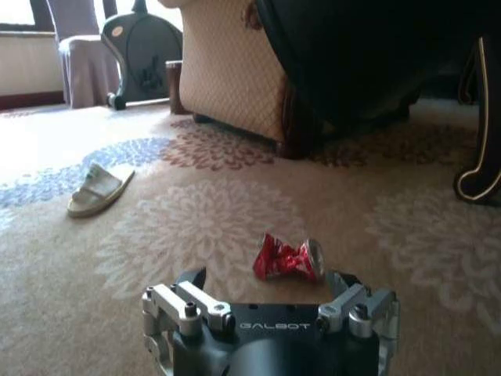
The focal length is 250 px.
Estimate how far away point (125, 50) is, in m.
1.995
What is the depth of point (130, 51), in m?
2.014
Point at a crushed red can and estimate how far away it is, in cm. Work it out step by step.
Pixel: (277, 258)
Opposite edges: (257, 256), (323, 258)
Span in pixels = sqrt((323 - 257)^2 + (258 - 256)^2) = 66 px
Actual span: about 10.8 cm
Depth = focal length * actual span / span in pixels = 250 * 10.8 / 66 = 40.9 cm
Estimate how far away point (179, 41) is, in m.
2.200
